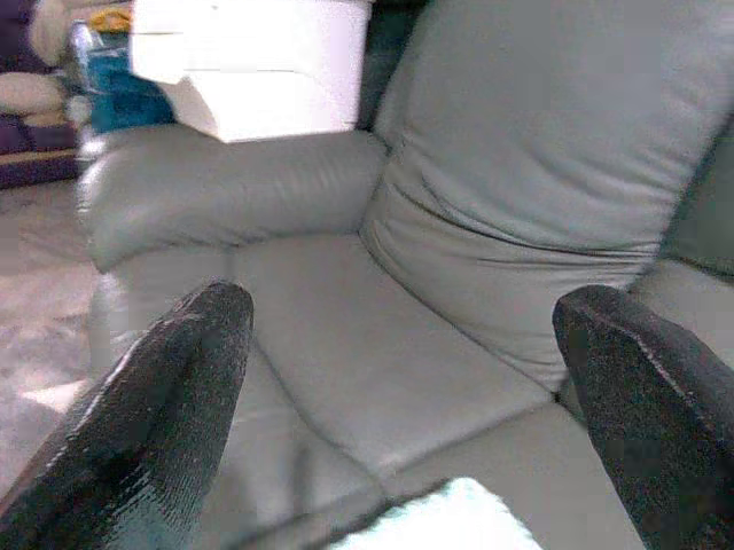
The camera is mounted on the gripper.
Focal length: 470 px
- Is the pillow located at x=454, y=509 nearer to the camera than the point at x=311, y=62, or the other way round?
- The pillow located at x=454, y=509.
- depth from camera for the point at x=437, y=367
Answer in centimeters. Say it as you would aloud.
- Sixty-five centimetres.
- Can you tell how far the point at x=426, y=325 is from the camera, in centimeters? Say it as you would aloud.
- Seventy-three centimetres.
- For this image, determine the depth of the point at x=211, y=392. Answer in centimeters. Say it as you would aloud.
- Eight centimetres.
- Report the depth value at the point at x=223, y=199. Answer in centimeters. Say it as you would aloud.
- Eighty-three centimetres.
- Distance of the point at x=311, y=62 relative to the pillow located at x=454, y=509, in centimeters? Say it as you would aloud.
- Eighty-five centimetres.
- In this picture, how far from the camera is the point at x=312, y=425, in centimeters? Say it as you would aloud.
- Fifty-six centimetres.
